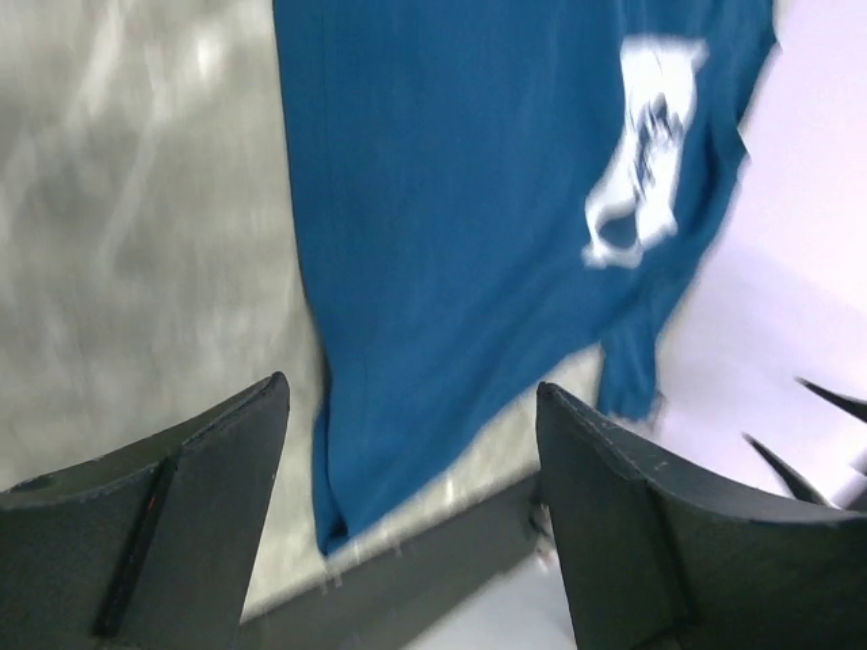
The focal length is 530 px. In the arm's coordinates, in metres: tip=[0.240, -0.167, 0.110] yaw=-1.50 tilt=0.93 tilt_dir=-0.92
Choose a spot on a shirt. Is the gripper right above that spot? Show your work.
Shirt: pixel (447, 203)
Spot straight below the gripper: (230, 302)
Error right in the picture ≈ 0.113 m
Error up in the picture ≈ 0.025 m
Picture right, in the arm's axes = (cos(yaw), sin(yaw)) = (cos(-1.50), sin(-1.50)) = (0.071, -0.997)
Picture up, in the arm's axes = (-sin(yaw), cos(yaw)) = (0.997, 0.071)
Move = error right × picture right + error up × picture up = 0.113 × (0.071, -0.997) + 0.025 × (0.997, 0.071) = (0.033, -0.111) m
New position = tip + move = (0.240, -0.167) + (0.033, -0.111) = (0.273, -0.278) m
Distance to move = √(0.033² + (-0.111)²) = 0.116 m
Lined up (within 0.02 m)? 0.116 ≥ 0.02, so no
